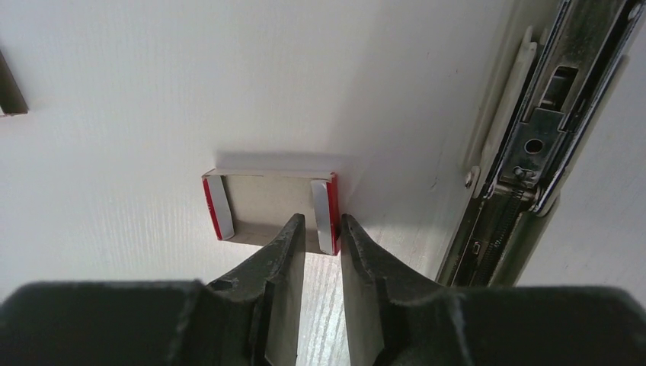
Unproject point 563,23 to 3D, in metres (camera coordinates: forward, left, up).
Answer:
(0.078, -0.057, 0.038)

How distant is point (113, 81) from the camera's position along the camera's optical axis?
17.1 cm

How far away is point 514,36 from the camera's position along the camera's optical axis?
10.1cm

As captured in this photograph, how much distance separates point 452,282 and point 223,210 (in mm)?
112

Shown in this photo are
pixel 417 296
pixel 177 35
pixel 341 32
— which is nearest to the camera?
pixel 417 296

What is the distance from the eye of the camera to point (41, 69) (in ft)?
0.614

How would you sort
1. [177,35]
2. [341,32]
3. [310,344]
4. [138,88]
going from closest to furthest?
[341,32] < [177,35] < [138,88] < [310,344]

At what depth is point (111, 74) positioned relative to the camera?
0.170 m

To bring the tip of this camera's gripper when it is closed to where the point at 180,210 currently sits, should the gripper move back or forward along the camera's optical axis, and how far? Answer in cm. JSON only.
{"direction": "forward", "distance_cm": 4.2}

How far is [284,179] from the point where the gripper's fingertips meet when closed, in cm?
2.5

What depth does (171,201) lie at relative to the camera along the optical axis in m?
0.191

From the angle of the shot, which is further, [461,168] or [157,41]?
[157,41]

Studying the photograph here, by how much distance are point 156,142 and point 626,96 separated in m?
0.200

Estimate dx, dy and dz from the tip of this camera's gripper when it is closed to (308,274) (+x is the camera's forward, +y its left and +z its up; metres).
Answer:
(0.025, 0.008, -0.032)

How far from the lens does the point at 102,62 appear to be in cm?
16.8

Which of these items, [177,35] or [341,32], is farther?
[177,35]

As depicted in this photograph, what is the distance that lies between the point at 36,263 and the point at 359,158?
12.57 inches

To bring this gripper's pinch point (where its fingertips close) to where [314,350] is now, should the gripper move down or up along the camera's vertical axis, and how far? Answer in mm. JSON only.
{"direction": "down", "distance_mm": 84}

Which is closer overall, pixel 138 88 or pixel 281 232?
pixel 281 232

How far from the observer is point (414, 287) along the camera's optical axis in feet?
0.232

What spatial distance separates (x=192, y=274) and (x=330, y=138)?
139 mm

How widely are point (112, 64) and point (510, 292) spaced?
0.653 feet

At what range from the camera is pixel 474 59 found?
11.0cm

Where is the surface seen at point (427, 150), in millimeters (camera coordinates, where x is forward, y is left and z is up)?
(128, -40, 13)

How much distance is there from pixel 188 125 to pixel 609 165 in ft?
0.573

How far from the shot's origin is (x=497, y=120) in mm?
102

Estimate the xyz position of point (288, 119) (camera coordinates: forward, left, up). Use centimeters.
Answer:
(14.3, 1.6, 2.8)
